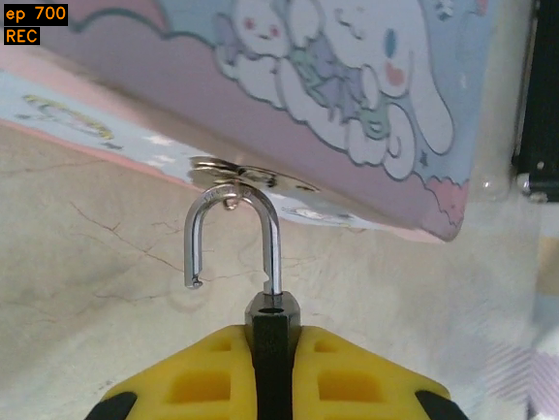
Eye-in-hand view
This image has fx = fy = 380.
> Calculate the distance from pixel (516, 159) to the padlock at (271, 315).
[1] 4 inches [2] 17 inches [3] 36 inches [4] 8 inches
2
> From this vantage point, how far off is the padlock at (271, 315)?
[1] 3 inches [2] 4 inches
1
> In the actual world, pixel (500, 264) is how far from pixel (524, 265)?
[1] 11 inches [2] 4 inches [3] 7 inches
2
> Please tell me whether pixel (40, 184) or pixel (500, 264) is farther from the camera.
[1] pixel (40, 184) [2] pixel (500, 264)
2
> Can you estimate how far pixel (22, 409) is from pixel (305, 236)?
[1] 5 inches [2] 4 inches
1
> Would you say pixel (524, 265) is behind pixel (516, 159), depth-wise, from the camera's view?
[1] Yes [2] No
1
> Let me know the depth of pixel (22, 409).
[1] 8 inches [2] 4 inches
2
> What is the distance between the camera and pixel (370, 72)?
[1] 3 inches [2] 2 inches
1
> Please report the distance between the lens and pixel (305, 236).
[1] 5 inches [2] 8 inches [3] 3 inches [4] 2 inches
2
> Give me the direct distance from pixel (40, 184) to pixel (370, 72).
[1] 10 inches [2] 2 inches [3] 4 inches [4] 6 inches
3
